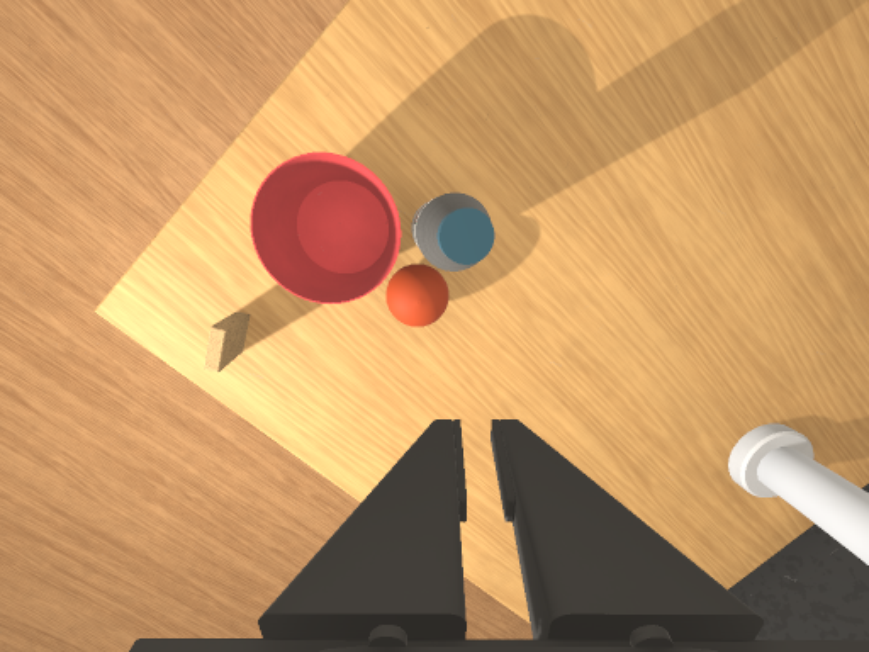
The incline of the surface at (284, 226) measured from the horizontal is 80°.
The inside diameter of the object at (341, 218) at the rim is 102 mm.
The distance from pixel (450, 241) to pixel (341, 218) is 176 mm.
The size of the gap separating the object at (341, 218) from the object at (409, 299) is 11 mm.
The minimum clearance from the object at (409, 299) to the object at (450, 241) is 8 mm.
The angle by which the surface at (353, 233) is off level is 0°.
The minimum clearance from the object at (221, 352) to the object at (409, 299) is 131 mm.
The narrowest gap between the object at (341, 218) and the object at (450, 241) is 10 mm.
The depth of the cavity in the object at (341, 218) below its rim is 82 mm.
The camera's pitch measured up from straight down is 17°.
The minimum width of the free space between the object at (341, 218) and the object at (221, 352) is 71 mm.
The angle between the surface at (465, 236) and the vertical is 90°.
